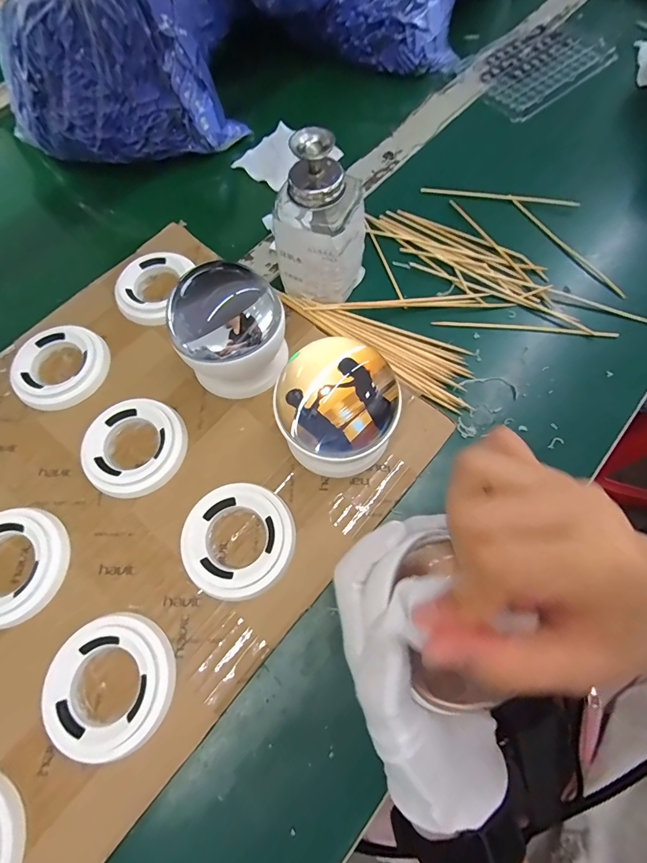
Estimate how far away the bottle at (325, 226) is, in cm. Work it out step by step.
Endpoints: (319, 127), (319, 301)
True size ≈ 12.9 cm
Size in pixels = 301 − 127 = 174 px
Focal length ≈ 400 px
Distance from the camera = focal length × true size / size in pixels = 400 × 12.9 / 174 = 29.7 cm
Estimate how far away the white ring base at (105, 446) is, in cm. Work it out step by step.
Endpoints: (80, 449), (187, 449)
True size ≈ 7.6 cm
Size in pixels = 187 − 80 = 107 px
Distance from the camera = focal length × true size / size in pixels = 400 × 7.6 / 107 = 28.4 cm
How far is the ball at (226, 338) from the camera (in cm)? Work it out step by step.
Endpoints: (226, 261), (226, 399)
True size ≈ 9.5 cm
Size in pixels = 399 − 261 = 138 px
Distance from the camera = focal length × true size / size in pixels = 400 × 9.5 / 138 = 27.5 cm
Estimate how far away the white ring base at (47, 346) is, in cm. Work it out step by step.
Endpoints: (10, 367), (110, 367)
True size ≈ 7.8 cm
Size in pixels = 110 − 10 = 100 px
Distance from the camera = focal length × true size / size in pixels = 400 × 7.8 / 100 = 31.2 cm
